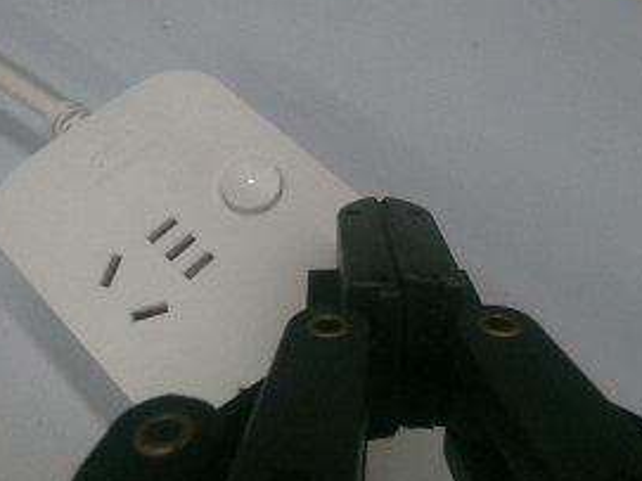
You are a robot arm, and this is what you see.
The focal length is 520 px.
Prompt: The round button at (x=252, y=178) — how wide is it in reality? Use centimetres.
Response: The round button at (x=252, y=178): about 1.4 cm.

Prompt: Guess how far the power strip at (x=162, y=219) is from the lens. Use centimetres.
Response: Its depth is about 11.9 cm.

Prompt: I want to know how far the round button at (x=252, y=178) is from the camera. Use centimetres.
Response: Depth: 12.4 cm.

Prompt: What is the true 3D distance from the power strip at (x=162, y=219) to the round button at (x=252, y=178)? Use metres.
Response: ~0.023 m

